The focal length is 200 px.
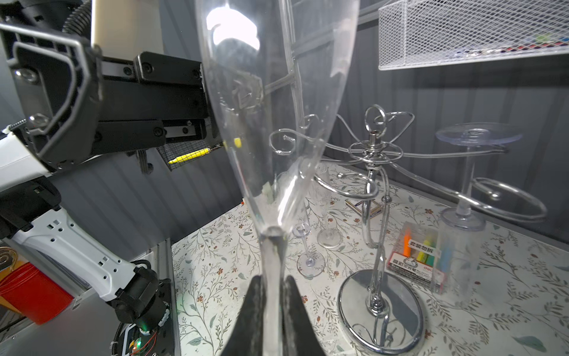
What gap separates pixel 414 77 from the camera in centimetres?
49.9

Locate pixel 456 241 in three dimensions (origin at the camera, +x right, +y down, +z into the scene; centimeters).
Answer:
(24.7, 8.6, 26.9)

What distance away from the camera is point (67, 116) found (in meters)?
0.10

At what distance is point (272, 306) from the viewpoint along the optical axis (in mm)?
74

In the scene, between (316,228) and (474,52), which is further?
(316,228)

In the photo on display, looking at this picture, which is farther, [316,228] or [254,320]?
[316,228]

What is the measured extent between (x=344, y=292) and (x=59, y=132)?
472mm

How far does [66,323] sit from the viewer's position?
0.58m

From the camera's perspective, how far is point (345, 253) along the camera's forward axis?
0.50 meters

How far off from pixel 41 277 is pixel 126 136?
803 millimetres

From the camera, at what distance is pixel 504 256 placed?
396mm

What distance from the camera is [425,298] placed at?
1.242 ft

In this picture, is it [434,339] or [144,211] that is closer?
[434,339]

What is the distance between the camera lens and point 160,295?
0.55 m

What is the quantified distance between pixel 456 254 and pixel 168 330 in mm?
584

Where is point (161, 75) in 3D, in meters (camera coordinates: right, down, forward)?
(-0.088, -0.072, 0.155)

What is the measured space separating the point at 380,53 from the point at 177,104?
1.435 feet

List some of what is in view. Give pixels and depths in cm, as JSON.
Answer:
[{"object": "highlighter pack", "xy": [421, 249], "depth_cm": 43.6}]
